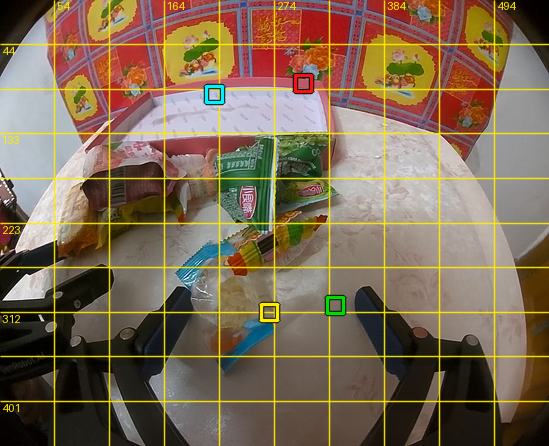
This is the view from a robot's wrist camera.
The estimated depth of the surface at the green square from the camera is 114 millimetres.
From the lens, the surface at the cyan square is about 269 millimetres away.
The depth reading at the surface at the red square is 249 millimetres.
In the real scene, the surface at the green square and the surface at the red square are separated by 287 millimetres, point to point.
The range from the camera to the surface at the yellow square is 112 millimetres.
